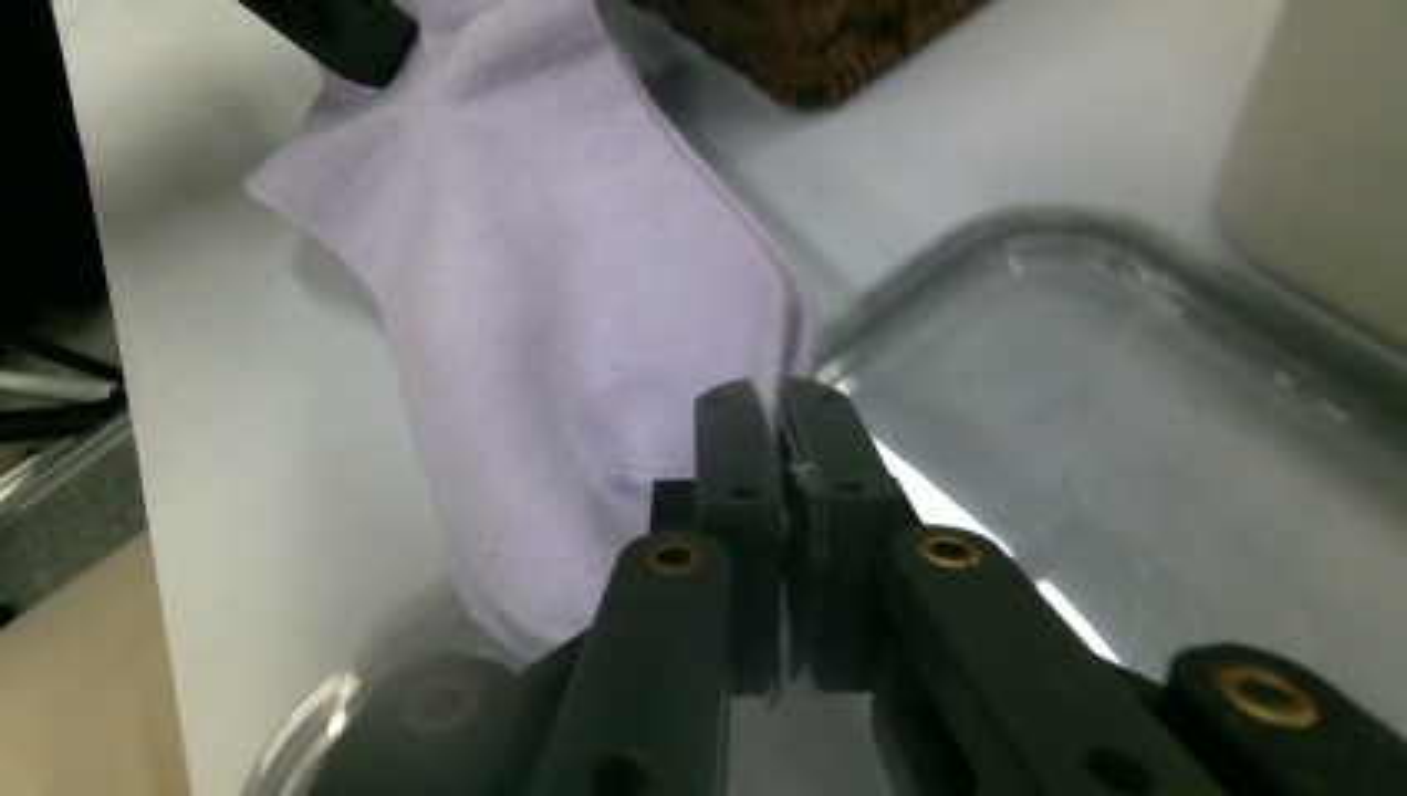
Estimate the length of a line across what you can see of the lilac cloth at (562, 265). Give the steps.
Real span: about 7.9 cm
Edge pixels: (401, 385), (697, 166)
Apparent span = sqrt((697 - 401)^2 + (385 - 166)^2) = 368 px
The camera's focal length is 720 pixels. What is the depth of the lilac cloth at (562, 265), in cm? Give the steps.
Distance from the camera = focal length * real span / apparent span = 720 * 7.9 / 368 = 15.5 cm
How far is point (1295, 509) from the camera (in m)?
0.111
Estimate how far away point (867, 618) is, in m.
0.073
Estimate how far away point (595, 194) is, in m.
0.163
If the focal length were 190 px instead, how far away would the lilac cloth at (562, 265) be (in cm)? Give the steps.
Distance from the camera = focal length * real span / apparent span = 190 * 7.9 / 368 = 4.1 cm
